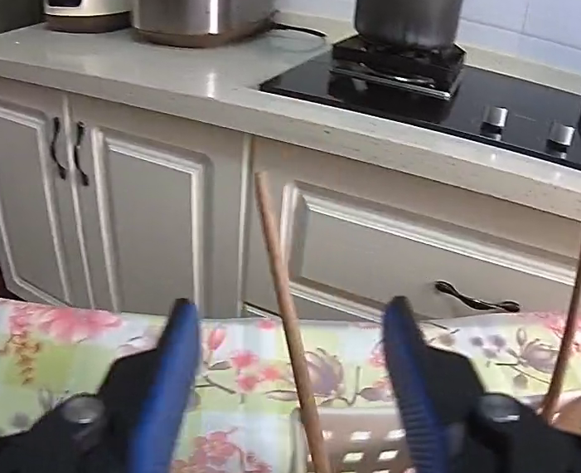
Find the distance between the point at (x=220, y=193) and the camera.
A) 32.0 inches B) 52.3 inches
A)
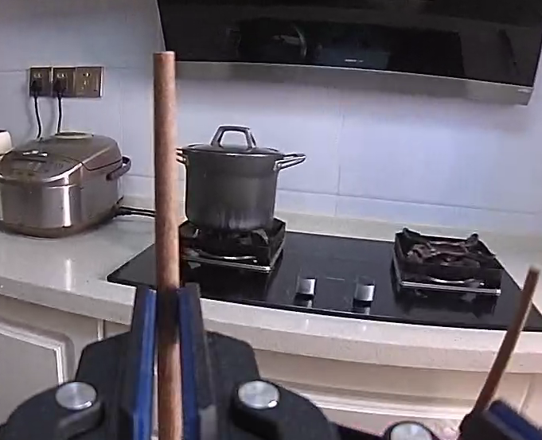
Find the distance between the point at (x=128, y=26) and the camera.
A) 29.5 inches B) 49.7 inches
B)
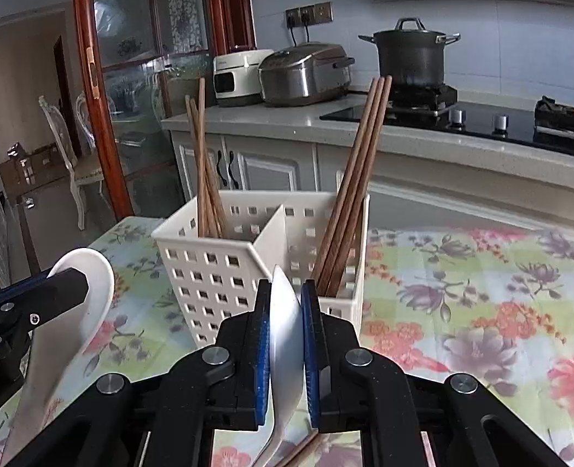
Find the distance between the point at (x=395, y=234) and the camera.
A) 51.2 inches B) 19.3 inches C) 11.9 inches D) 31.5 inches
B)
